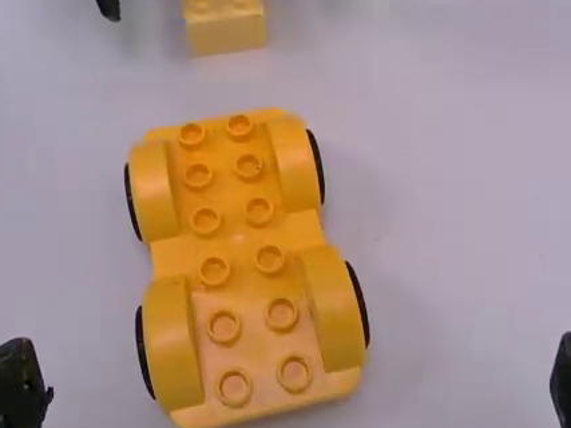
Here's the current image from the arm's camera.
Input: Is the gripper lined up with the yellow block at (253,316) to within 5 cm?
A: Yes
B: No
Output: A
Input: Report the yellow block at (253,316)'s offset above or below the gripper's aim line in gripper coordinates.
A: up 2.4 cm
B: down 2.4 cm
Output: B
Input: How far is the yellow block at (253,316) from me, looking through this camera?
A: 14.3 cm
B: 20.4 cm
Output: A
